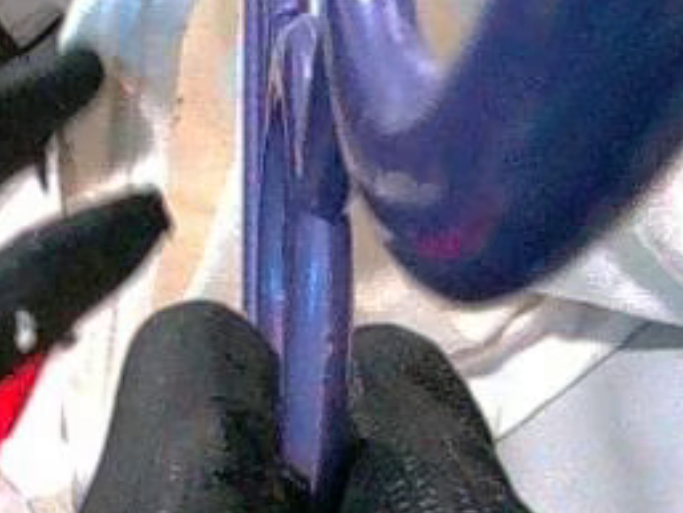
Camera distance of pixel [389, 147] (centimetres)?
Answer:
Around 6.7 cm
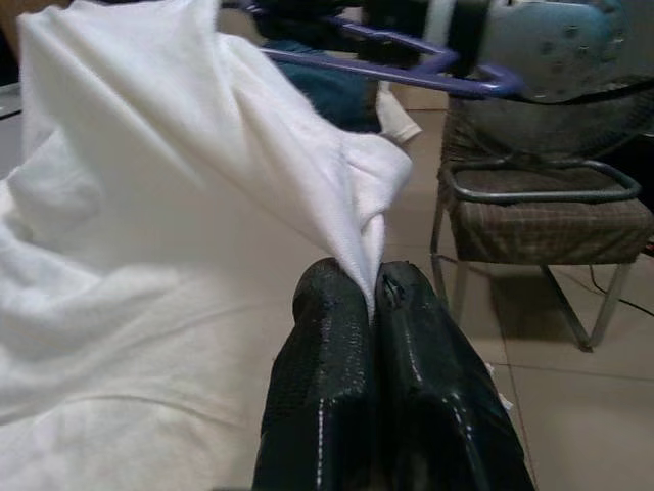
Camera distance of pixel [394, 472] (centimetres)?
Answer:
Around 6.1 cm
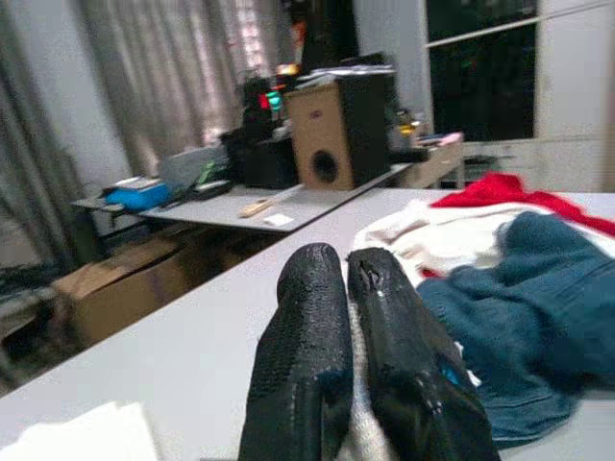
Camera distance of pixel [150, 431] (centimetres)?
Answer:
Around 44.1 cm
